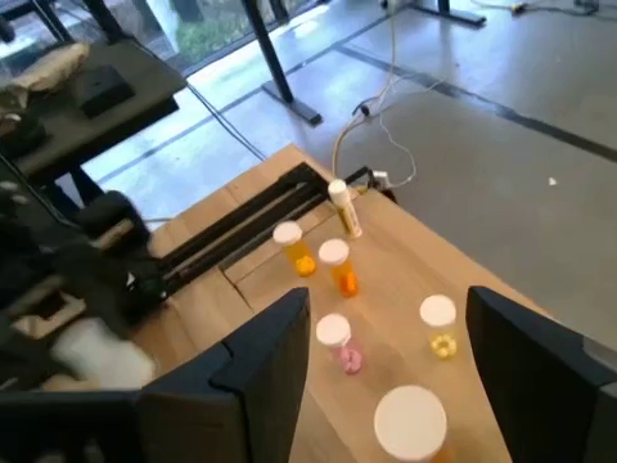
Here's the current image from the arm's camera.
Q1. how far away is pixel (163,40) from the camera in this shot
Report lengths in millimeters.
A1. 3491 millimeters

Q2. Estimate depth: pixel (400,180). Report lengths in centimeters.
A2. 197.4 centimeters

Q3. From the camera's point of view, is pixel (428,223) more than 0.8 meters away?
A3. yes

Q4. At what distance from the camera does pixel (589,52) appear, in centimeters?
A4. 215.6 centimeters

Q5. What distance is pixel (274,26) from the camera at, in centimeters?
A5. 363.9 centimeters

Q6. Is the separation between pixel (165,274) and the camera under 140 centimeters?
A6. yes

